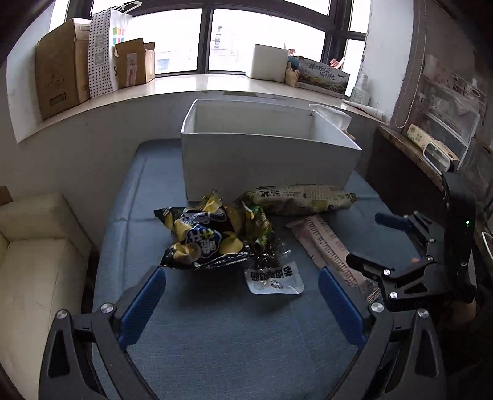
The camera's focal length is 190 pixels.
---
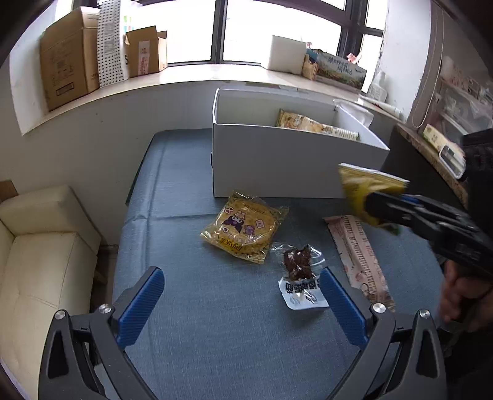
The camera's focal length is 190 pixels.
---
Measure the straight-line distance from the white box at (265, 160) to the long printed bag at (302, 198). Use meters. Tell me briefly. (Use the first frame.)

Looks like 0.076 metres.

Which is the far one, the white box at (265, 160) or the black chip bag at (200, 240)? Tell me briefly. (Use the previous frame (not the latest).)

Probably the white box.

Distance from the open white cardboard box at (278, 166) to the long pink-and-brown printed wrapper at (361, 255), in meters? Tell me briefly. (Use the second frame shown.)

Best guess: 0.166 metres.

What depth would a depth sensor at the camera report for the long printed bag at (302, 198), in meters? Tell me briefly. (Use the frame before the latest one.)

Close to 0.258 metres.

